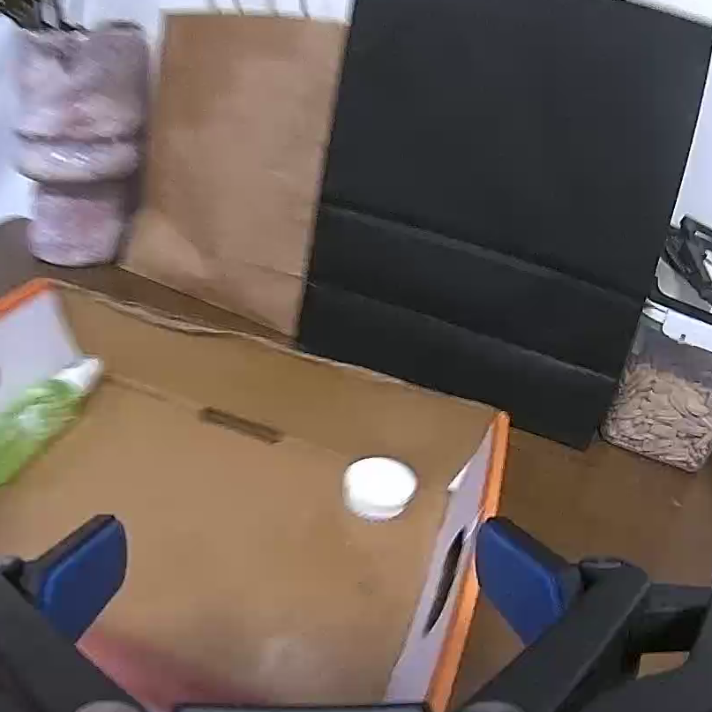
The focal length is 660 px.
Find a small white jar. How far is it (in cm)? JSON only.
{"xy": [379, 487], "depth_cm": 38.7}
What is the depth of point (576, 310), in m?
0.435
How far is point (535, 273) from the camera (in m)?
0.439
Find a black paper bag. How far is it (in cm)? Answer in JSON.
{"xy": [505, 176], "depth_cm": 42.0}
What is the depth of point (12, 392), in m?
0.414
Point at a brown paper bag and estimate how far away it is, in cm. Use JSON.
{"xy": [241, 159], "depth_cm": 54.3}
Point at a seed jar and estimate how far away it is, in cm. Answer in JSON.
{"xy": [691, 388], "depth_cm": 43.1}
